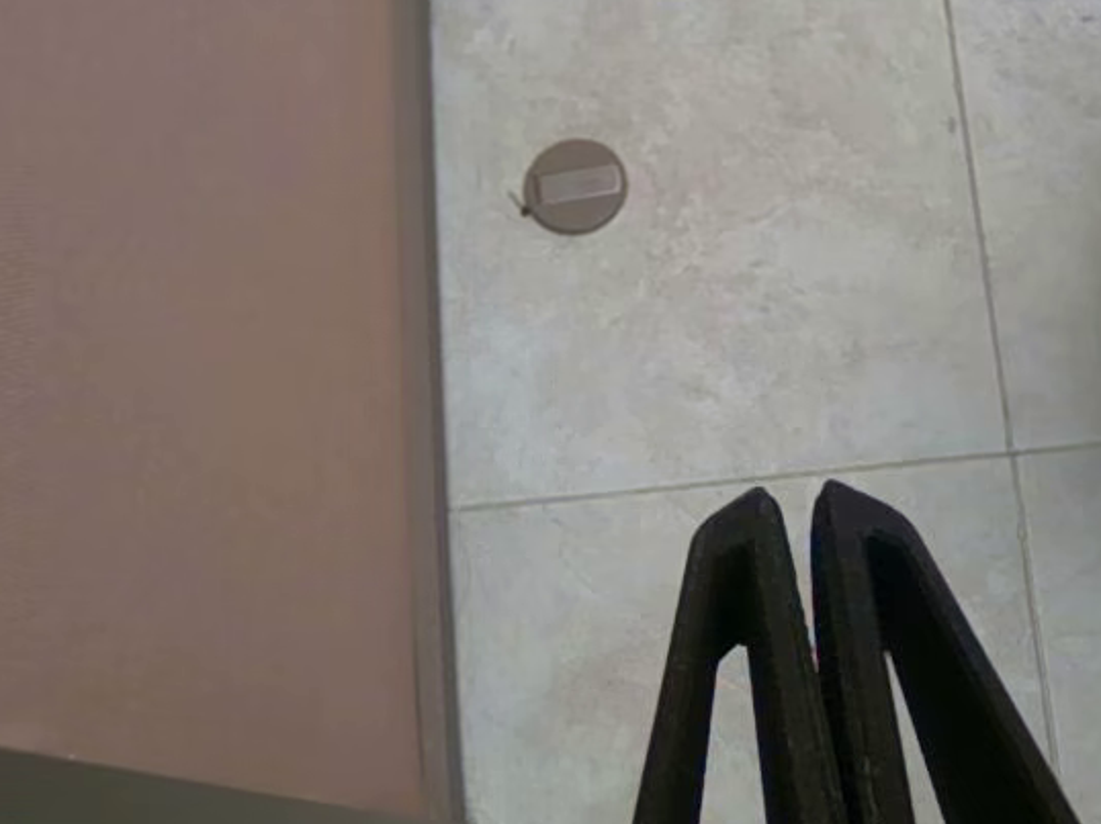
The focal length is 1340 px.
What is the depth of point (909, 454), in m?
0.712
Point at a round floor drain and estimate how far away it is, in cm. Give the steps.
Location: (576, 178)
Edges: (524, 187), (625, 187)
Apparent span = 625 − 524 = 101 px
True span ≈ 5.8 cm
Distance = focal length × true span ÷ apparent span = 1340 × 5.8 ÷ 101 = 77.0 cm
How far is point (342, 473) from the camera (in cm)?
57.3
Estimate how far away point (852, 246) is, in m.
0.740
